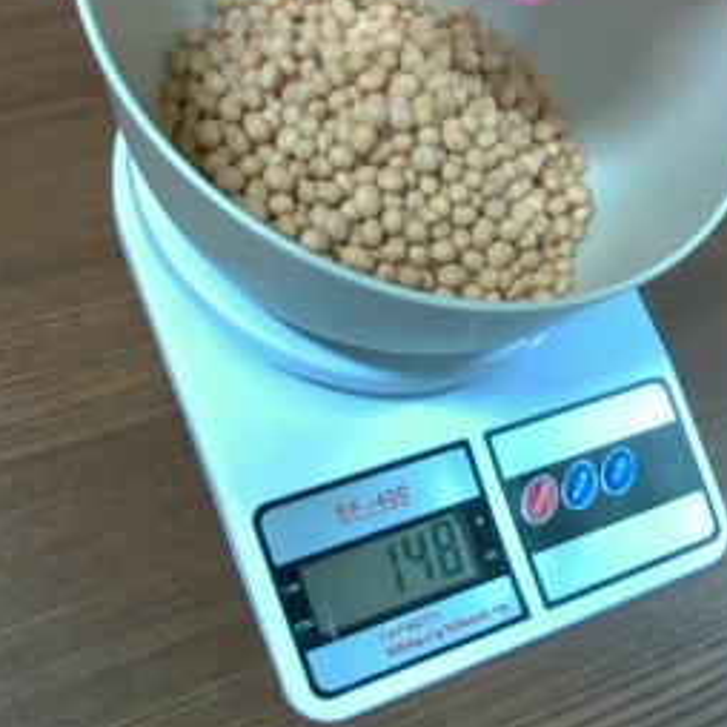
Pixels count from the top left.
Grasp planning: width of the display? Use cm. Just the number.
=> 2.0
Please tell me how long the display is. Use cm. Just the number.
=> 4.9
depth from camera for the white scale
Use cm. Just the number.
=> 27.1
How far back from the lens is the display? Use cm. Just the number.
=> 26.3
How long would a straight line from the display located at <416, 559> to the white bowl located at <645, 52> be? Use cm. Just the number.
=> 15.9
